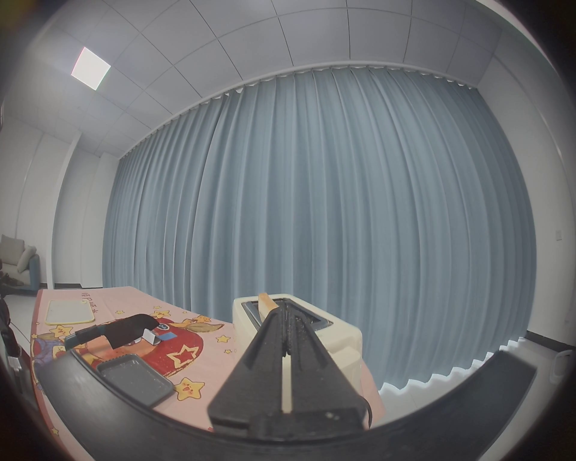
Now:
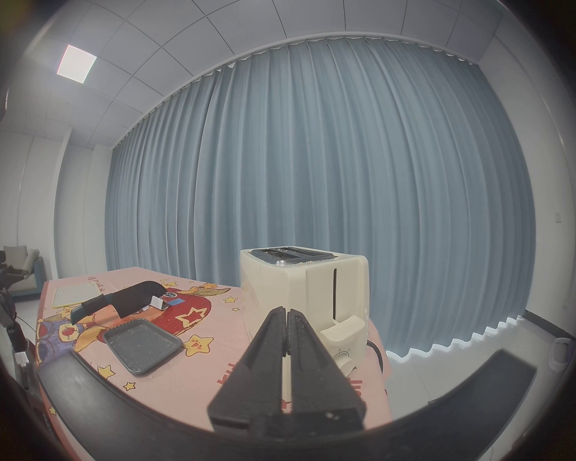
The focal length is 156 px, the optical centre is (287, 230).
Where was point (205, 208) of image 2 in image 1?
[204, 232]
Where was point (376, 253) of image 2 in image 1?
[375, 287]
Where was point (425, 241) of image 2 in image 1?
[425, 274]
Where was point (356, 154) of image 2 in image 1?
[357, 187]
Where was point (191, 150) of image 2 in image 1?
[195, 172]
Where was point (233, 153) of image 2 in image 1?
[235, 179]
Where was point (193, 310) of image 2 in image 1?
[184, 348]
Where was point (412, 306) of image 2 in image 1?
[410, 339]
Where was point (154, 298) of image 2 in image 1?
[146, 331]
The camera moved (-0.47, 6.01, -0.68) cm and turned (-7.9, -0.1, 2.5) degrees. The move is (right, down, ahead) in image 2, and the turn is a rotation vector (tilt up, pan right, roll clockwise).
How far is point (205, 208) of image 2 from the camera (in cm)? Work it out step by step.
Same point in image 1: (204, 232)
Lens distortion: too large to triangulate
Depth by eye ≈ 114.6 cm
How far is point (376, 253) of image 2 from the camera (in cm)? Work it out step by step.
Same point in image 1: (375, 287)
Lens distortion: too large to triangulate
Depth by eye ≈ 85.9 cm
